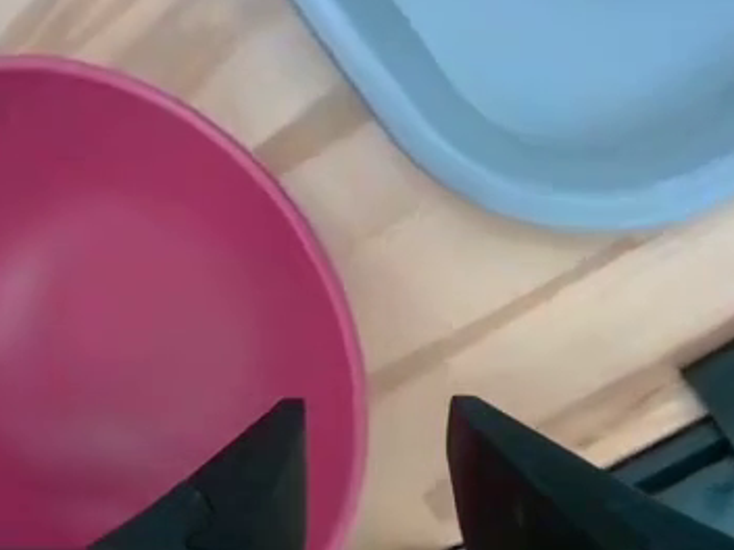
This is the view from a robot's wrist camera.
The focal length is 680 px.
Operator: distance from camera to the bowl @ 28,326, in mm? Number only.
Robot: 232
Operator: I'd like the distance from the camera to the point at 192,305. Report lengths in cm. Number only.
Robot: 23
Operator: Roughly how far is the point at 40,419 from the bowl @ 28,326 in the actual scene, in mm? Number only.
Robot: 35
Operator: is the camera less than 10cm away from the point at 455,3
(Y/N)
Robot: N
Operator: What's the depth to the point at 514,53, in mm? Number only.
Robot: 199
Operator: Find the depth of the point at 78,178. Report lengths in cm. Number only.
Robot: 21
